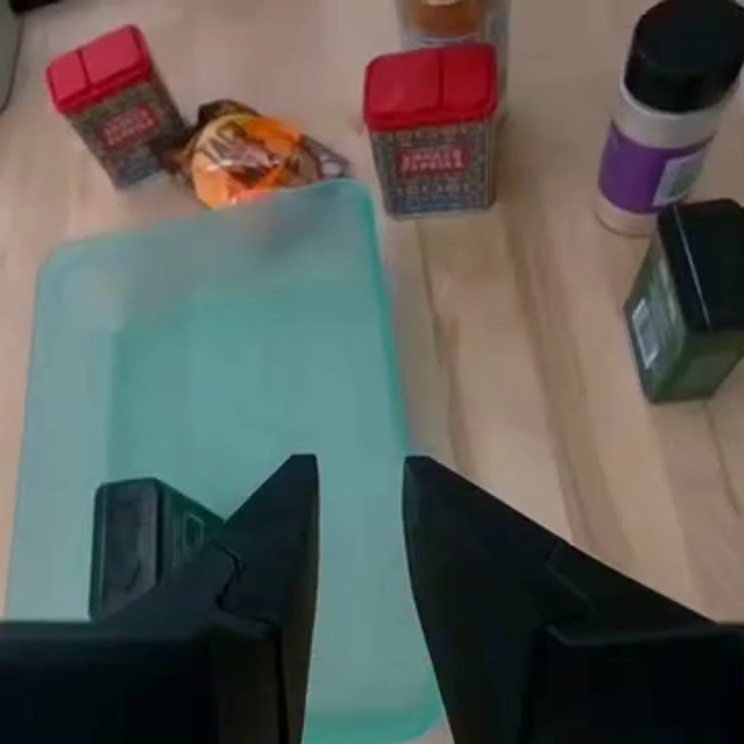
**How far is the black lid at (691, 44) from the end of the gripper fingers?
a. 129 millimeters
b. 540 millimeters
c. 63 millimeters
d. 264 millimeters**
d. 264 millimeters

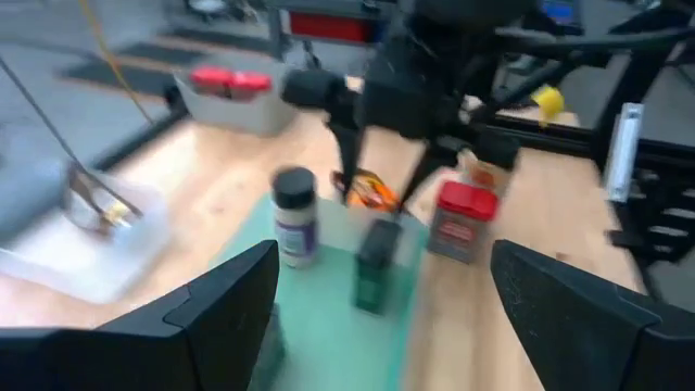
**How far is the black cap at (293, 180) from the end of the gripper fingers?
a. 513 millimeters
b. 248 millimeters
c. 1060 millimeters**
b. 248 millimeters

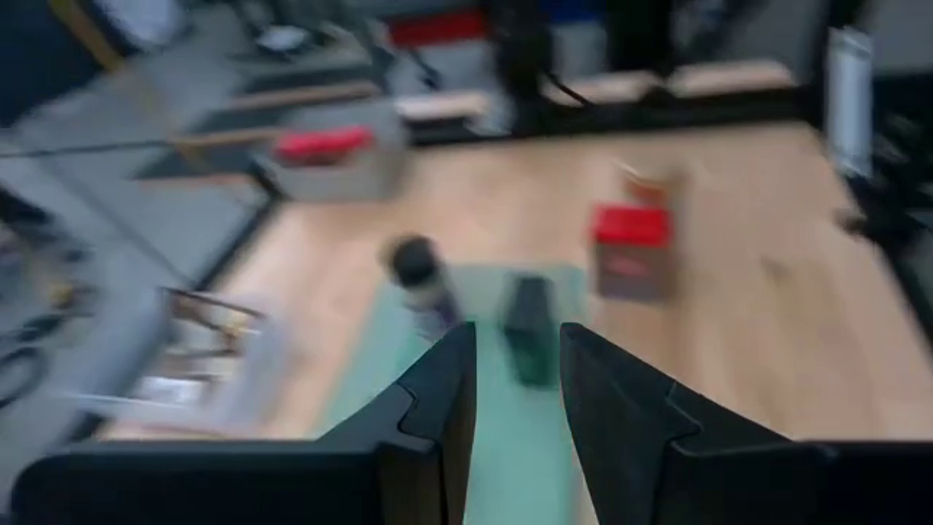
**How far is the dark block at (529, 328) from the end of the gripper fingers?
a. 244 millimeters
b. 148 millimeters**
a. 244 millimeters

